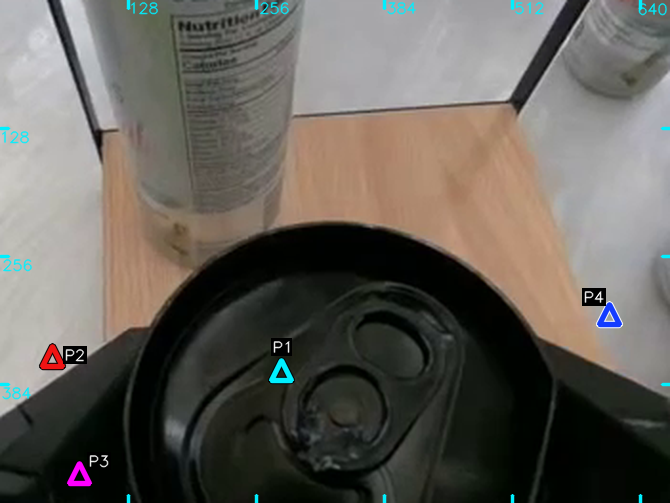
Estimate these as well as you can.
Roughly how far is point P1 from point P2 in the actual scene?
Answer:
distance from point P1 to point P2 is roughly 224 mm
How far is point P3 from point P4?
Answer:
The actual distance between point P3 and point P4 is close to 300 mm.
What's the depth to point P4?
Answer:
Point P4 has a depth from the camera of 317 mm.
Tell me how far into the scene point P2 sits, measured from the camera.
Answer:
Looking through the camera, point P2 is about 267 mm away.
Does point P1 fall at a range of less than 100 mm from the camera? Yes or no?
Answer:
yes
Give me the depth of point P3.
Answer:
The depth of point P3 is 64 mm.
